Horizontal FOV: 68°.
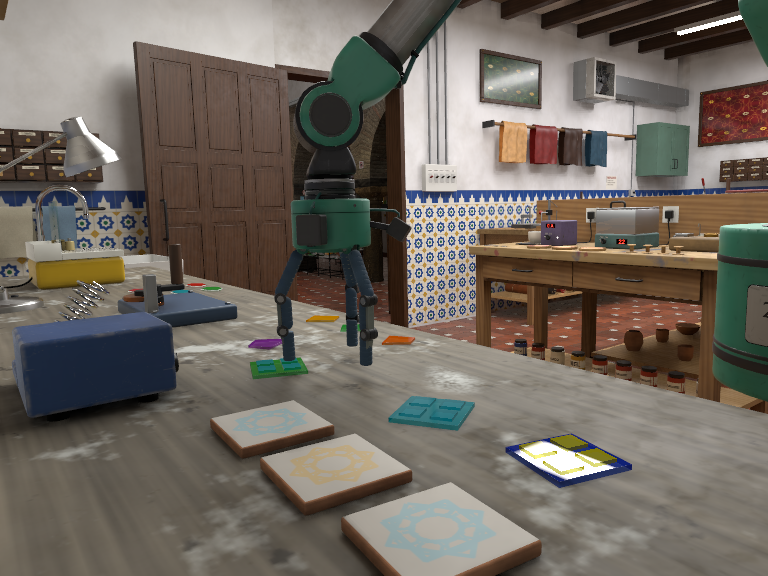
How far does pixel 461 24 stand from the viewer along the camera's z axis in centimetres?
523.2

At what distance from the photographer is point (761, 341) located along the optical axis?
2.833 ft

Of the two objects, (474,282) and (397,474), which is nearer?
(397,474)

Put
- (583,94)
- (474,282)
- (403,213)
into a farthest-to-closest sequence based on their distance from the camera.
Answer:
(583,94), (474,282), (403,213)

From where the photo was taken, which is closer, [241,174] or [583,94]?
[241,174]

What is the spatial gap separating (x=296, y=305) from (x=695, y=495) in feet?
3.209

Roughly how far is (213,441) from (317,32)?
173.60 inches

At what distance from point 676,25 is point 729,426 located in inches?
263.04

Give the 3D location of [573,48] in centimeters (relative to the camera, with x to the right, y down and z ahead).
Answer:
(204.5, -258.5, 619.5)

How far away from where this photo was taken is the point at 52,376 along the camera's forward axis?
576 mm

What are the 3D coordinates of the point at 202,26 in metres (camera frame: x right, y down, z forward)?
(-1.228, -1.769, 3.884)

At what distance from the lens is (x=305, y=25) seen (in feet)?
14.197

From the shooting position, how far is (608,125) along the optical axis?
263.68 inches

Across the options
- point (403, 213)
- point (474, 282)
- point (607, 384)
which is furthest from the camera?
point (474, 282)

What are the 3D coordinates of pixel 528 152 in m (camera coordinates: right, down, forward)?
(1.492, -1.399, 5.926)

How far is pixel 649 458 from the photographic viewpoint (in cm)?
46.9

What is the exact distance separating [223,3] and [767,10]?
3.876m

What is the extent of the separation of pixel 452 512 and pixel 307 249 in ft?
1.393

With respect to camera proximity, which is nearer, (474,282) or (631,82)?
(474,282)

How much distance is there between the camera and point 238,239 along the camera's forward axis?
3984 mm

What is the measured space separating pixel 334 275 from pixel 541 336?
6.005 m

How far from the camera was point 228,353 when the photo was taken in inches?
33.82

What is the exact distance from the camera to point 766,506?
1.282 ft
